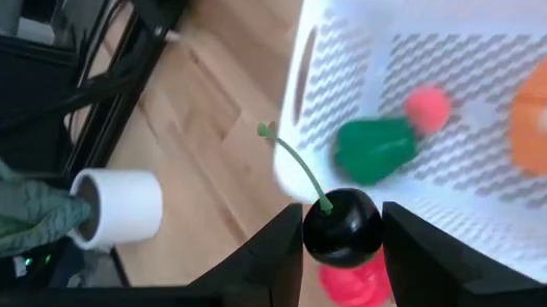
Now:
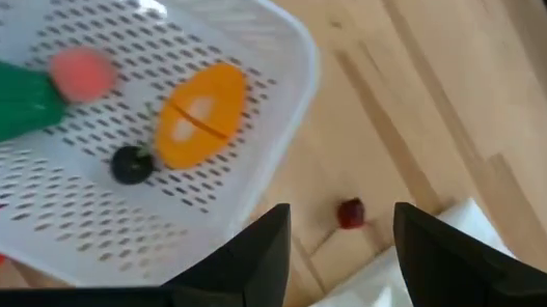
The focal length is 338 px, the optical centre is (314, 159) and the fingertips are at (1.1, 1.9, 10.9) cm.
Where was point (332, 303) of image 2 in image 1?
out of view
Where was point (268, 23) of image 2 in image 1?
out of view
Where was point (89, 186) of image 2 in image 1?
[452, 209]
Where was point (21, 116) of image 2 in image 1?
[392, 154]
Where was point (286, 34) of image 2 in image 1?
out of view
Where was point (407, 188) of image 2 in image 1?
out of view
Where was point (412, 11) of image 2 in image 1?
out of view
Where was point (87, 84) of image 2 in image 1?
[434, 114]
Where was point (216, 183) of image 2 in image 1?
out of view
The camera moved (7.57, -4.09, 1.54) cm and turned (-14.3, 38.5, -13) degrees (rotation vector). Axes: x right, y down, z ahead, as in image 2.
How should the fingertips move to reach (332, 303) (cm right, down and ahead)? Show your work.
In image 1: out of view, so can't triangulate
Estimated depth ≈ 23.6 cm
Right of the camera ≈ 1.2 cm
Down from the camera ≈ 10.2 cm
From the fingertips = (right, down, depth) − fingertips = (1.2, 10.2, 23.6) − (1.1, 1.9, 10.9) = (0.1, 8.3, 12.7) cm
Between the fingers? no
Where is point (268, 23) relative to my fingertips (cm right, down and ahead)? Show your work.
In image 1: out of view, so can't triangulate
Estimated depth ≈ 15.5 cm
Right of the camera = (x − centre x) × depth ÷ focal length = (268 − 314) × 15.5 ÷ 338 = -2.1 cm
Down from the camera = (y − centre y) × depth ÷ focal length = (23 − 159) × 15.5 ÷ 338 = -6.2 cm
From the fingertips = (right, down, depth) − fingertips = (-2.1, -6.2, 15.5) − (1.1, 1.9, 10.9) = (-3.2, -8.1, 4.6) cm
Between the fingers? no
